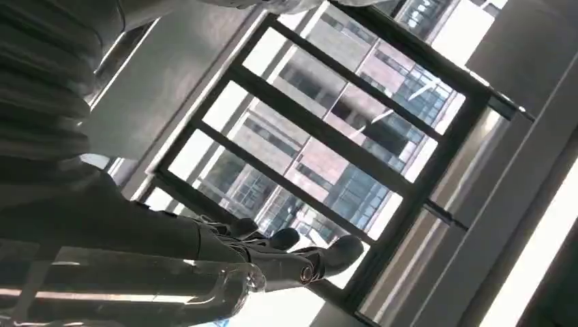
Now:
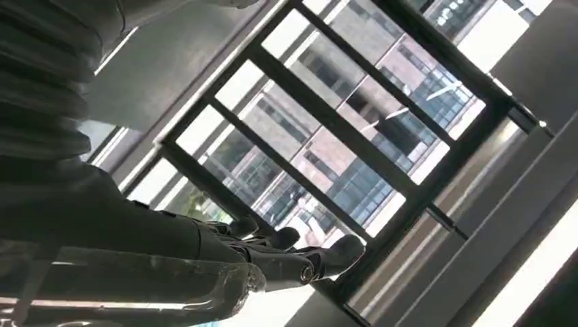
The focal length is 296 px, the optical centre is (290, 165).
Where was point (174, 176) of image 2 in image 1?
[169, 204]
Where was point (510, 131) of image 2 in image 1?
[492, 120]
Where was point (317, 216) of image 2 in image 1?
[317, 228]
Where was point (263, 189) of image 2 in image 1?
[260, 206]
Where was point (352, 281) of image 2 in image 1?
[360, 287]
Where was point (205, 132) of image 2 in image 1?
[196, 157]
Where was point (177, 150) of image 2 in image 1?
[170, 177]
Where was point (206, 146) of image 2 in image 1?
[199, 170]
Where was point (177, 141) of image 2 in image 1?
[169, 168]
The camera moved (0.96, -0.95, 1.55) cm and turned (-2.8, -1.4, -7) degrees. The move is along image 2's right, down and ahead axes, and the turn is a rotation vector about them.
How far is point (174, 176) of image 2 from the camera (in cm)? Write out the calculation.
In image 1: (169, 204)
Lens distortion: small
With the camera's turn undone = (169, 204) rotated by (2.8, 1.4, 7) degrees = (175, 175)
Parallax in x = 175 - 174 = 1 px, too small to triangulate
Depth by eye: about 262.7 cm
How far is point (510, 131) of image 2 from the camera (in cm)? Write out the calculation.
In image 1: (492, 120)
Lens distortion: small
With the camera's turn undone = (492, 120) rotated by (2.8, 1.4, 7) degrees = (509, 130)
Parallax in x = 509 - 510 = -1 px, too small to triangulate
Depth by eye: about 271.6 cm
